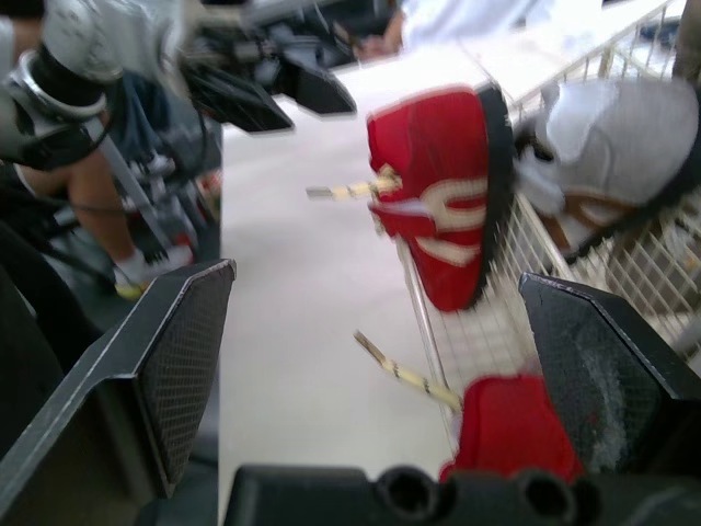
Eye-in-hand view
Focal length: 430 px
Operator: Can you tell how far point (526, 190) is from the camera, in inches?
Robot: 8.7 inches
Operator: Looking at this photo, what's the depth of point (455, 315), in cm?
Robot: 32.5 centimeters
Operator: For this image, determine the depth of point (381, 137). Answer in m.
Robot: 0.223 meters
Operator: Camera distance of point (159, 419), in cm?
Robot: 6.3 centimeters
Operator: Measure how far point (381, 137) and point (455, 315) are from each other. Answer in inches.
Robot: 6.3 inches
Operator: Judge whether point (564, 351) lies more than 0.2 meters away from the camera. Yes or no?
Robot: no
